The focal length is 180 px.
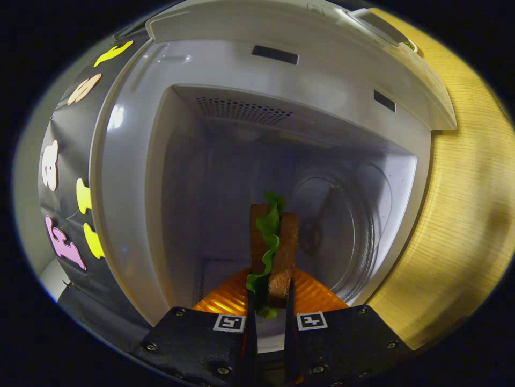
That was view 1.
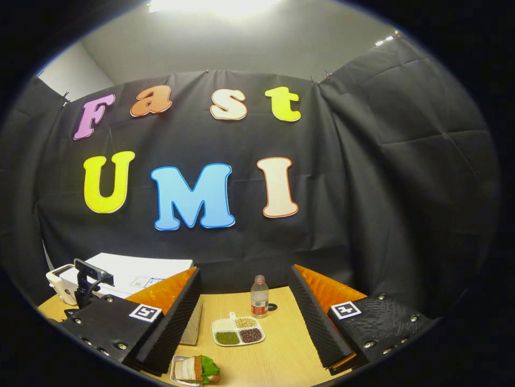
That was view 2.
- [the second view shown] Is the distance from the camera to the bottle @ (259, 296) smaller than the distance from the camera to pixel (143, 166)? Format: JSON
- {"result": true}
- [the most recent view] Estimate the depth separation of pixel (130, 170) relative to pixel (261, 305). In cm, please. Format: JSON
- {"result_cm": 13.6}
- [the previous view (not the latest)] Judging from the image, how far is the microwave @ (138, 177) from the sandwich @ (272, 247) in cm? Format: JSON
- {"result_cm": 8.7}
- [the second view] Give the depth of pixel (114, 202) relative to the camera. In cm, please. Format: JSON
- {"result_cm": 54.3}
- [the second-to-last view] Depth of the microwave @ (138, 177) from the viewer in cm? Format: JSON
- {"result_cm": 5.8}
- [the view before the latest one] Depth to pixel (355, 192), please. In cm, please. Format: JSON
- {"result_cm": 16.6}
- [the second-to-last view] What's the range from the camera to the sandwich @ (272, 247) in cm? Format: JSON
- {"result_cm": 10.3}
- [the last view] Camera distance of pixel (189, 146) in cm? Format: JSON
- {"result_cm": 67.0}
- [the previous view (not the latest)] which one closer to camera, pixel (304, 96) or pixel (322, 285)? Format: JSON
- {"result": "pixel (304, 96)"}
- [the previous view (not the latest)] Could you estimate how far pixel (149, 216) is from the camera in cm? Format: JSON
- {"result_cm": 6.8}
